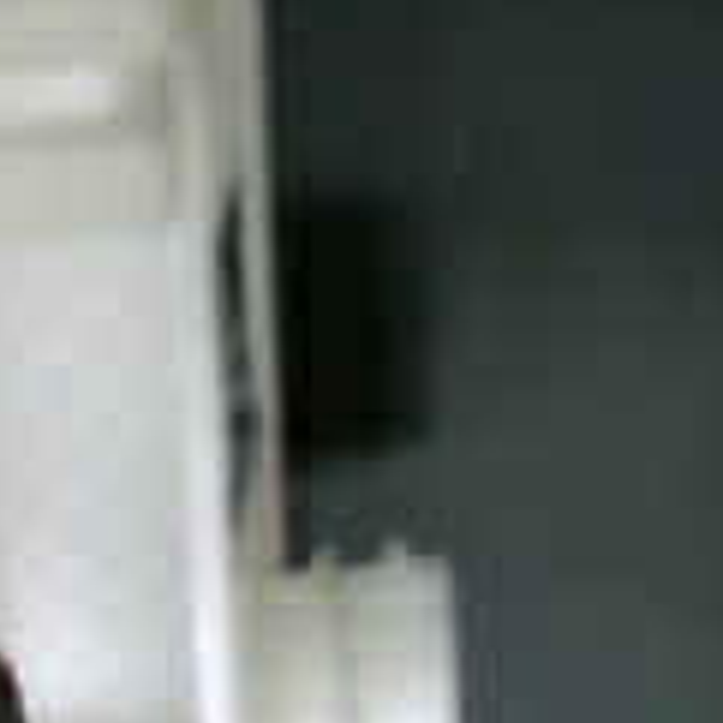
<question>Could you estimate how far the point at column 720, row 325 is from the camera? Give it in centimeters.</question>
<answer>14.8 centimeters.</answer>
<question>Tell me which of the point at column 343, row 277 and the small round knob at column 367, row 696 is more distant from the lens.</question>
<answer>I'd go with the point at column 343, row 277.</answer>
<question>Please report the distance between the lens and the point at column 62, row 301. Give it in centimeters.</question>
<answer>Maybe 14.9 centimeters.</answer>
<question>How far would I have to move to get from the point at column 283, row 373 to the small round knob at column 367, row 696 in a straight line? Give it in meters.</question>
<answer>It comes to 0.041 meters.</answer>
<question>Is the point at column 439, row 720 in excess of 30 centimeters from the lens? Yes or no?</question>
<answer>no</answer>
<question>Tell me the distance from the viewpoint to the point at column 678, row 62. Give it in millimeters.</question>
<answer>Roughly 139 millimeters from the viewpoint.</answer>
